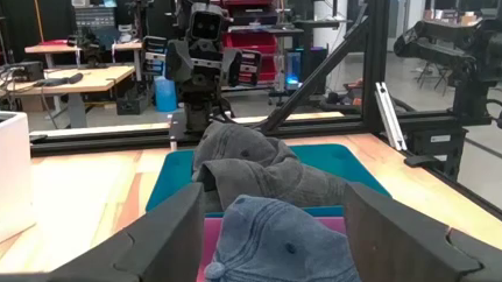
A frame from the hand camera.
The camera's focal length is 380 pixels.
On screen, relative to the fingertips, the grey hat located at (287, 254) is lower.
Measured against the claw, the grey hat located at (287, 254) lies right.
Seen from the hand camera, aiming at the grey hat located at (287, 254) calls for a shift down.
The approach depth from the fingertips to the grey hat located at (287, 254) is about 14 centimeters.
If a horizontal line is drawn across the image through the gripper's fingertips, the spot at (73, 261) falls below it.
